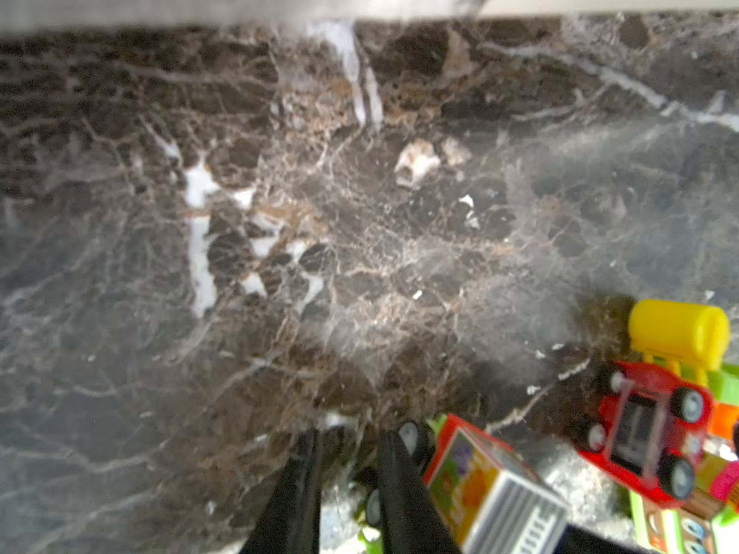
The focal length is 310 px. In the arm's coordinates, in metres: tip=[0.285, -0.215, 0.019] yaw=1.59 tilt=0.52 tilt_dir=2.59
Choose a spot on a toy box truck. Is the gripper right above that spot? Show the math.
Toy box truck: at (490, 495)
Spot straight below the gripper: (345, 434)
Offset right in the image ≈ 0.024 m
Offset up in the image ≈ 0.003 m
Image right, in the arm's axes = (cos(yaw), sin(yaw)) = (cos(1.59), sin(1.59)) = (-0.019, 1.000)
Image up, in the arm's axes = (-sin(yaw), cos(yaw)) = (-1.000, -0.019)
Move = offset right × image right + offset up × image up = 0.024 × (-0.019, 1.000) + 0.003 × (-1.000, -0.019) = (-0.003, 0.024) m
Target = tip + move = (0.285, -0.215) + (-0.003, 0.024) = (0.282, -0.191) m
Distance to move = √((-0.003)² + 0.024²) = 0.024 m
Lined up (within 0.02 m)? 0.024 ≥ 0.02, so no
